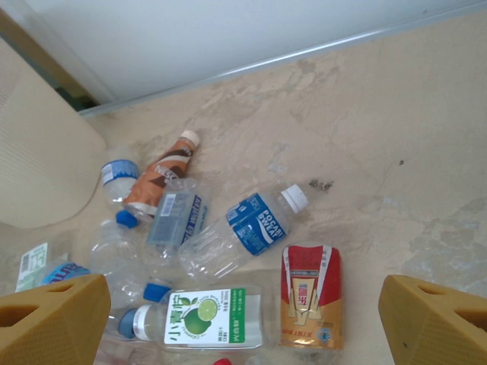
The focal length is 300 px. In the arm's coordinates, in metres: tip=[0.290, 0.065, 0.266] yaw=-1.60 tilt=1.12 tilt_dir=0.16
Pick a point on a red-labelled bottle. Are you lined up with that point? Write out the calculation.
Red-labelled bottle: at (310, 296)
Going straight down, the gripper lands at: (334, 353)
Gap right in the image ~ -0.011 m
Gap up in the image ~ 0.044 m
Image right, in the arm's axes = (cos(yaw), sin(yaw)) = (cos(-1.60), sin(-1.60)) = (-0.029, -1.000)
Image up, in the arm's axes = (-sin(yaw), cos(yaw)) = (1.000, -0.029)
Move = gap right * image right + gap up * image up = -0.011 * (-0.029, -1.000) + 0.044 * (1.000, -0.029) = (0.044, 0.010) m
New position = tip + move = (0.290, 0.065) + (0.044, 0.010) = (0.334, 0.075) m
Distance to move = sqrt(0.044**2 + 0.010**2) = 0.045 m
Lined up (within 0.02 m)? 0.045 >= 0.02, so no
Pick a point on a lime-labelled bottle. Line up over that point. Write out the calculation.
Lime-labelled bottle: at (205, 315)
Going straight down, the gripper lands at: (334, 353)
Gap right in the image ~ -0.126 m
Gap up in the image ~ 0.038 m
Image right, in the arm's axes = (cos(yaw), sin(yaw)) = (cos(-1.60), sin(-1.60)) = (-0.029, -1.000)
Image up, in the arm's axes = (-sin(yaw), cos(yaw)) = (1.000, -0.029)
Move = gap right * image right + gap up * image up = -0.126 * (-0.029, -1.000) + 0.038 * (1.000, -0.029) = (0.042, 0.125) m
New position = tip + move = (0.290, 0.065) + (0.042, 0.125) = (0.332, 0.190) m
Distance to move = sqrt(0.042**2 + 0.125**2) = 0.132 m
Lined up already (within 0.02 m)? 0.132 >= 0.02, so no
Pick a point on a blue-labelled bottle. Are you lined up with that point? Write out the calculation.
Blue-labelled bottle: at (255, 224)
Going straight down, the gripper lands at: (334, 353)
Gap right in the image ~ -0.062 m
Gap up in the image ~ 0.123 m
Image right, in the arm's axes = (cos(yaw), sin(yaw)) = (cos(-1.60), sin(-1.60)) = (-0.029, -1.000)
Image up, in the arm's axes = (-sin(yaw), cos(yaw)) = (1.000, -0.029)
Move = gap right * image right + gap up * image up = -0.062 * (-0.029, -1.000) + 0.123 * (1.000, -0.029) = (0.125, 0.058) m
New position = tip + move = (0.290, 0.065) + (0.125, 0.058) = (0.415, 0.123) m
Distance to move = sqrt(0.125**2 + 0.058**2) = 0.138 m
Lined up (within 0.02 m)? 0.138 >= 0.02, so no
